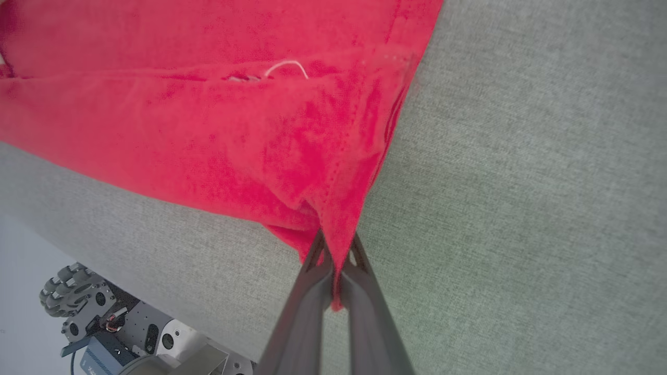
What's the range from the camera to the point at x=485, y=116? -> Roughly 4.4 in.
Camera distance of the point at x=474, y=349? -> Somewhere near 4.9 in.
Please determine whether the point at x=208, y=112 is closer to the camera than the point at x=200, y=324. -> Yes
Is the separation between the point at x=542, y=251 and the camera under 9 in? -> Yes
